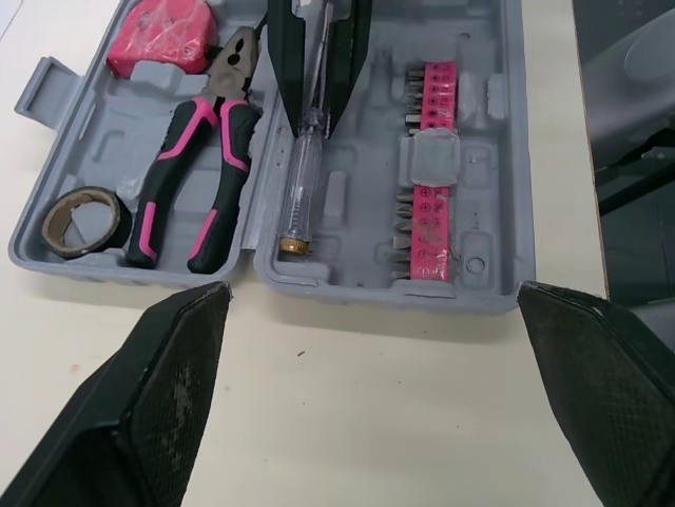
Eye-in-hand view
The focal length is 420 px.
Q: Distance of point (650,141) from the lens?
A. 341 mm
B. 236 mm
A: A. 341 mm
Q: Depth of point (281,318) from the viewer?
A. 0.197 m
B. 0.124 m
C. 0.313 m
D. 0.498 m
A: A. 0.197 m
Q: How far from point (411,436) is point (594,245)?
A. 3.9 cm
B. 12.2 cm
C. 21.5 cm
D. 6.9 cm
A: B. 12.2 cm
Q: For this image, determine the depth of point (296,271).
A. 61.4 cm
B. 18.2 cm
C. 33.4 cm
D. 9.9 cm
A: B. 18.2 cm
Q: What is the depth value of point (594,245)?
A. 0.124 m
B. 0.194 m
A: B. 0.194 m
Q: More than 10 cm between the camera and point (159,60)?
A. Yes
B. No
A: A. Yes
